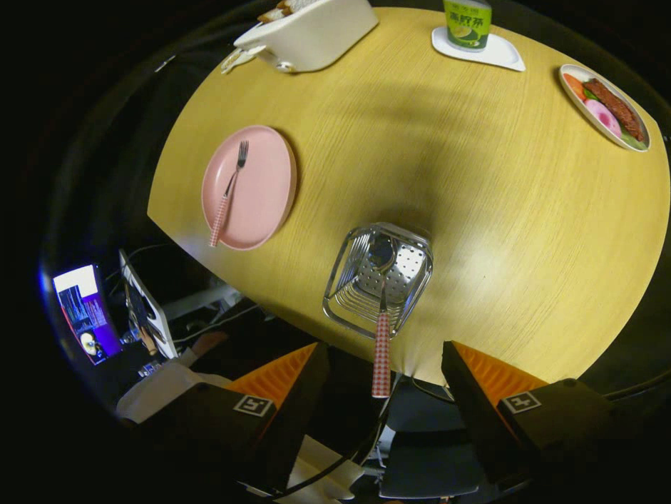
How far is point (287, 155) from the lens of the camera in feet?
0.92

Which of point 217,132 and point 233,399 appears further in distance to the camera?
point 217,132

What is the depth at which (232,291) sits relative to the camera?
5.027ft

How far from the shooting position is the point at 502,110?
184 mm

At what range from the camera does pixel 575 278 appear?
179mm

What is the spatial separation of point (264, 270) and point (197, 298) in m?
1.24

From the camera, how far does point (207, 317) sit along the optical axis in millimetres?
1504

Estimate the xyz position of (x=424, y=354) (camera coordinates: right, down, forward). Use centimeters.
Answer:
(11.8, 16.5, 28.0)

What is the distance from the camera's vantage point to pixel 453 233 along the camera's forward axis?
0.790ft

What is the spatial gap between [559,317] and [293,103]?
0.53 metres

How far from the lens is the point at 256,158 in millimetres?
324

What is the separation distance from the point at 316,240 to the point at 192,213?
310 millimetres

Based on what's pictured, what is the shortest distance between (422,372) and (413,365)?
0.02 meters

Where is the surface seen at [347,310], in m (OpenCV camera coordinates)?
(0.015, 0.091, 0.310)

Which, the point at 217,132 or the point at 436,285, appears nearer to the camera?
the point at 436,285

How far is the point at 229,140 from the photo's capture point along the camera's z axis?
317mm

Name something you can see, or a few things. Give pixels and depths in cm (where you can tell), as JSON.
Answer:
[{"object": "white coaster", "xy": [488, 54]}, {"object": "lit screen", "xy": [85, 310]}, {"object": "green carton", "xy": [468, 22]}, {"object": "round wooden desk", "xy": [495, 208], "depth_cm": 21.6}, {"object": "oval dish", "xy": [577, 93]}, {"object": "spoon", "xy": [381, 329], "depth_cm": 16.8}]

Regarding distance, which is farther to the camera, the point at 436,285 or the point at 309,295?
the point at 309,295
